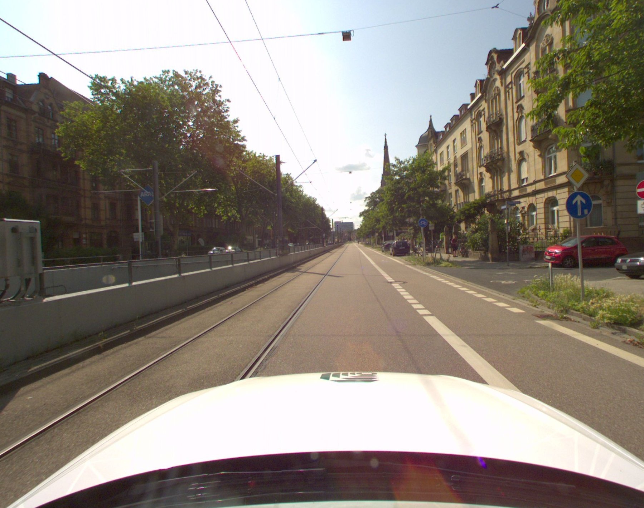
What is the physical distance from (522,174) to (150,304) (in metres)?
29.9

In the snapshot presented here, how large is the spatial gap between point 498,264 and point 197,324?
1721 cm

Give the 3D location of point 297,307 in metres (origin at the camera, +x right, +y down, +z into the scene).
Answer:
(-0.55, 1.25, 8.37)

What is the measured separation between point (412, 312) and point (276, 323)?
111 inches

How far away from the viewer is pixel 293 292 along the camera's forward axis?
11073 millimetres

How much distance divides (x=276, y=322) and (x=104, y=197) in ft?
162

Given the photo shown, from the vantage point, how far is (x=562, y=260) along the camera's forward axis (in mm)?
16513

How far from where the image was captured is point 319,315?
7373 millimetres

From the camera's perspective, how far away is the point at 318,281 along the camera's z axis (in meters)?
14.0

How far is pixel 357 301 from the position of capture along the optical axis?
889cm

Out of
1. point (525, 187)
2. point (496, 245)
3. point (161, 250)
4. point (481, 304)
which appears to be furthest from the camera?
point (525, 187)

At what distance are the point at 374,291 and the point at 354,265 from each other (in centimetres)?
1248

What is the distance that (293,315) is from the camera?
7.61 metres

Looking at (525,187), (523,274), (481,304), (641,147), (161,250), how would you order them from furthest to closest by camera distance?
(525,187)
(161,250)
(523,274)
(481,304)
(641,147)

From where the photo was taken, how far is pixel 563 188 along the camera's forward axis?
72.1 feet

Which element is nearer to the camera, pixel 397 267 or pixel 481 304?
pixel 481 304

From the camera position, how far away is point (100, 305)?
6.21 meters

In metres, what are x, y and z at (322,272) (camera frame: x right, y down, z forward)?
(0.05, 0.93, 18.31)

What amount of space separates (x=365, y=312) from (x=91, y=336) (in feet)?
16.0

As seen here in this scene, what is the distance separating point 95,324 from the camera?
608 centimetres

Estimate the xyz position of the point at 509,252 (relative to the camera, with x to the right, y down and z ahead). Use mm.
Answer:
(11459, -112, 20410)

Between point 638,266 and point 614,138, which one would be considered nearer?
point 614,138

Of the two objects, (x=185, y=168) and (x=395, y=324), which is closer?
(x=395, y=324)
